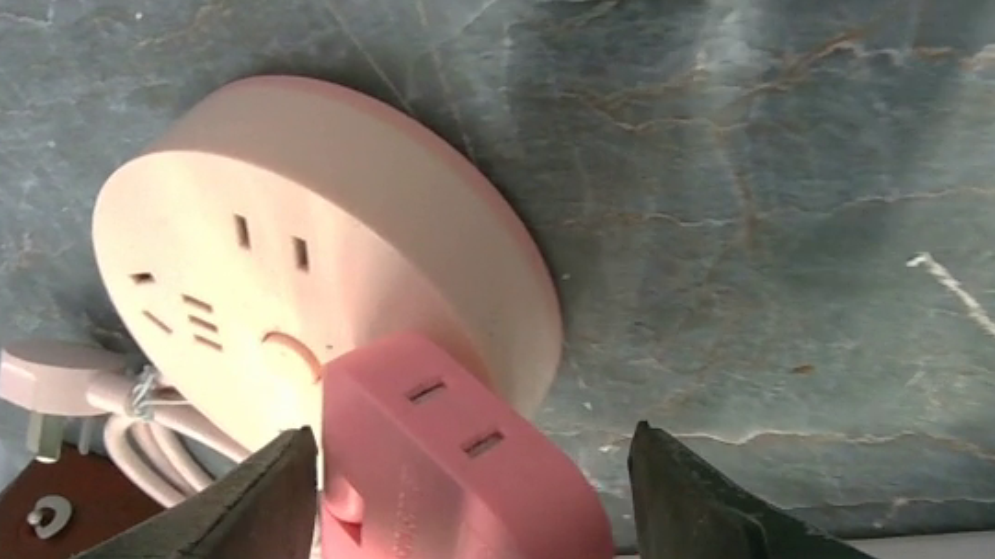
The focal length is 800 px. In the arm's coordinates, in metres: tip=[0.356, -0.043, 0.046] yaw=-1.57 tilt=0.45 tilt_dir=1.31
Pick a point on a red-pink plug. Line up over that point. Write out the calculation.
Red-pink plug: pixel (464, 521)
Where the gripper would land: (474, 447)
Offset right in the picture ≈ 0.011 m
Offset up in the picture ≈ 0.019 m (as if seen from straight overhead; perspective puts the point's pixel below the landing spot)
Picture right, in the arm's axes = (cos(yaw), sin(yaw)) = (cos(-1.57), sin(-1.57)) = (0.001, -1.000)
Picture up, in the arm's axes = (-sin(yaw), cos(yaw)) = (1.000, 0.001)
Move = offset right * picture right + offset up * picture up = 0.011 * (0.001, -1.000) + 0.019 * (1.000, 0.001) = (0.019, -0.011) m
Goal = tip + move = (0.356, -0.043) + (0.019, -0.011) = (0.375, -0.054) m
Length of the move = sqrt(0.019^2 + (-0.011)^2) = 0.022 m
Already lined up (within 0.02 m)? 0.022 >= 0.02, so no
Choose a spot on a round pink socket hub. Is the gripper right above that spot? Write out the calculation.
Round pink socket hub: pixel (308, 234)
Where the gripper would land: (474, 447)
Offset right in the picture ≈ -0.033 m
Offset up in the picture ≈ 0.035 m
Picture right, in the arm's axes = (cos(yaw), sin(yaw)) = (cos(-1.57), sin(-1.57)) = (0.001, -1.000)
Picture up, in the arm's axes = (-sin(yaw), cos(yaw)) = (1.000, 0.001)
Move = offset right * picture right + offset up * picture up = -0.033 * (0.001, -1.000) + 0.035 * (1.000, 0.001) = (0.035, 0.033) m
Goal = tip + move = (0.356, -0.043) + (0.035, 0.033) = (0.391, -0.010) m
Length of the move = sqrt(0.035^2 + 0.033^2) = 0.048 m
Lined up (within 0.02 m)? 0.048 >= 0.02, so no
